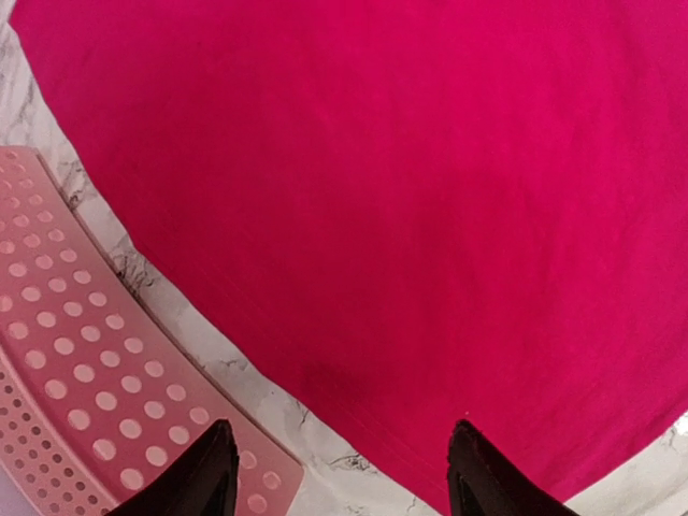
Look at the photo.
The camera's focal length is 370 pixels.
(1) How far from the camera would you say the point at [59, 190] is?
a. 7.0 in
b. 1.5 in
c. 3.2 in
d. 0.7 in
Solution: a
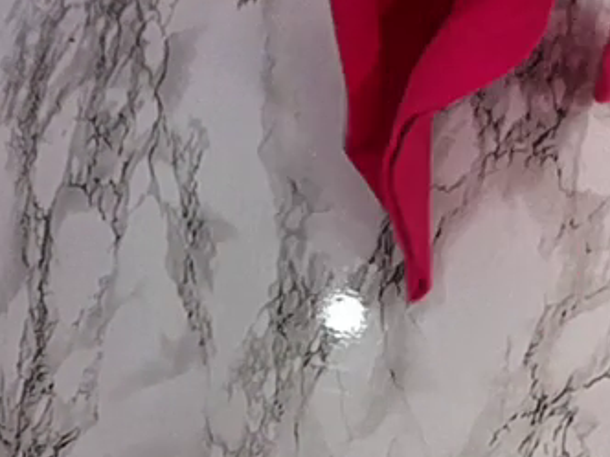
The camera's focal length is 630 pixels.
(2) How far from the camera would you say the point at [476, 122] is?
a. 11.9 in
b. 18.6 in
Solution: a
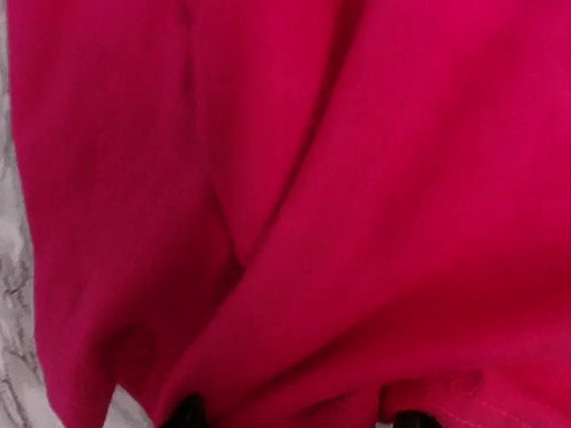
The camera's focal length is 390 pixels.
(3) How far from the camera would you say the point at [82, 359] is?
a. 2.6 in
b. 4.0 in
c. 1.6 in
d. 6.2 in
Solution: b
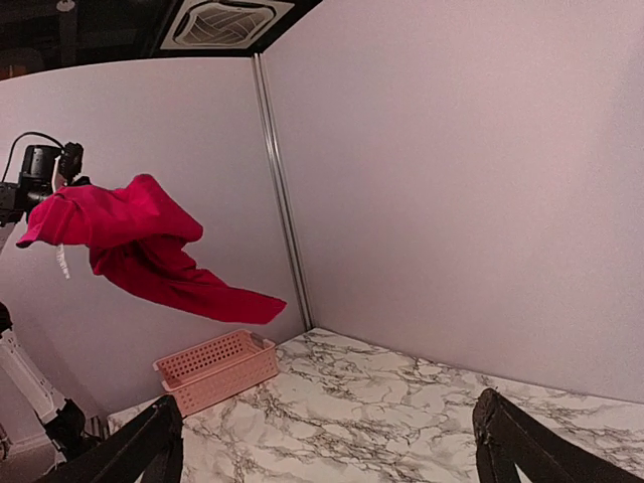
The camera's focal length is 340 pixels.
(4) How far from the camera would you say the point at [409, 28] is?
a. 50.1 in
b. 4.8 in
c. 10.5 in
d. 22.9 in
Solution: d
